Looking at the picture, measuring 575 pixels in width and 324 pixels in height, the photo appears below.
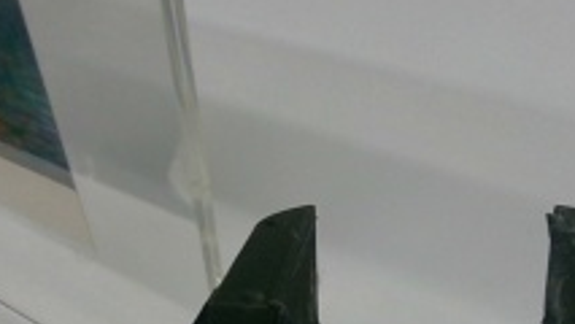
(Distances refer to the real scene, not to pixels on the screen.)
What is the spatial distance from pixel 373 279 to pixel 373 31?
0.649 feet

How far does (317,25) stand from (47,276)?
0.23 metres

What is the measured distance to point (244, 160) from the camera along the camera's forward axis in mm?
302

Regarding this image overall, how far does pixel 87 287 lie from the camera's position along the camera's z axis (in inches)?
10.05

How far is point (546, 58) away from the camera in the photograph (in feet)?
1.07

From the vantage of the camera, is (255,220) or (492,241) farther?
(255,220)

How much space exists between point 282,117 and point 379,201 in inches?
3.37

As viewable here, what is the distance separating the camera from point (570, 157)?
0.861ft

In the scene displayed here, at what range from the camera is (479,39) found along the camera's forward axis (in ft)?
1.15

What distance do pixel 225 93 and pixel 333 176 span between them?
101 millimetres

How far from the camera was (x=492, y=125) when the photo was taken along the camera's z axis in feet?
0.95

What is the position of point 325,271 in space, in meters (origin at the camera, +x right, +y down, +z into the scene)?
(0.016, 0.045, 0.238)

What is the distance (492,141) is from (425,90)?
2.21 inches

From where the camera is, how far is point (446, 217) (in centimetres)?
24.9

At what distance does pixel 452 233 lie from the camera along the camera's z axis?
242 mm

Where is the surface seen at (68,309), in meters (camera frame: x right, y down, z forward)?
(-0.086, 0.060, 0.248)

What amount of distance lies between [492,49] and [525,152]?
0.09 metres

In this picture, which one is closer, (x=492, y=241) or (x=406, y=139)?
(x=492, y=241)

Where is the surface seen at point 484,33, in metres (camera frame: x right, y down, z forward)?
(0.122, -0.079, 0.356)

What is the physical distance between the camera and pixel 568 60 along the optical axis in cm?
32.1
